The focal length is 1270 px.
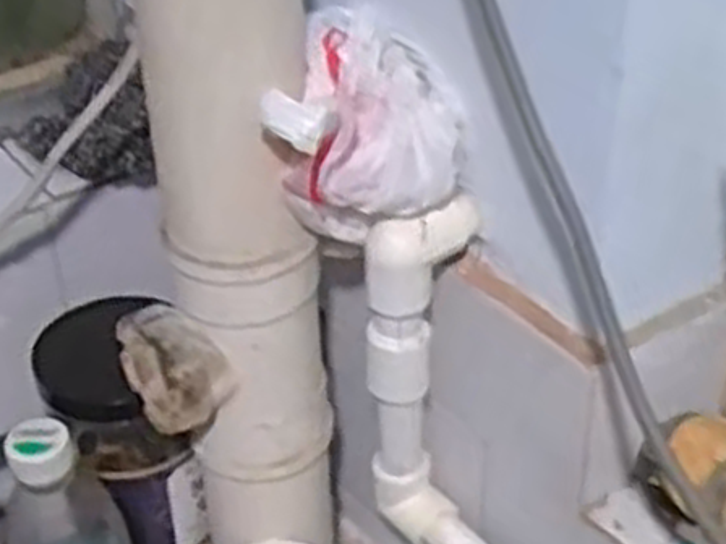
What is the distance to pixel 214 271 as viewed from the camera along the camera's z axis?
63.4 centimetres

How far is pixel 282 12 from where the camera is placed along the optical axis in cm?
58.0

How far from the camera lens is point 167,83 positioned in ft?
1.924

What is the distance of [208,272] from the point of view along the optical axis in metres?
0.636

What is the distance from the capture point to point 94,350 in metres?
0.780

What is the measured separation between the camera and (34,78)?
0.788 m

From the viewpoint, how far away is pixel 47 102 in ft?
2.540

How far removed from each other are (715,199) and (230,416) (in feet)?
0.907

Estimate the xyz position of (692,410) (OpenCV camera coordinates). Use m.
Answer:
(0.171, 0.072, 0.650)

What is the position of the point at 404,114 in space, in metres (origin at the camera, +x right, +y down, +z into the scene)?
(0.020, -0.074, 0.607)

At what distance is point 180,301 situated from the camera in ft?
2.149

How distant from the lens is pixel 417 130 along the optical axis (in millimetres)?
604

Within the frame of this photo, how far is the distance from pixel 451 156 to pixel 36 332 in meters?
0.298

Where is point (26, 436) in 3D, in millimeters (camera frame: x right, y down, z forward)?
(-167, 82, 635)
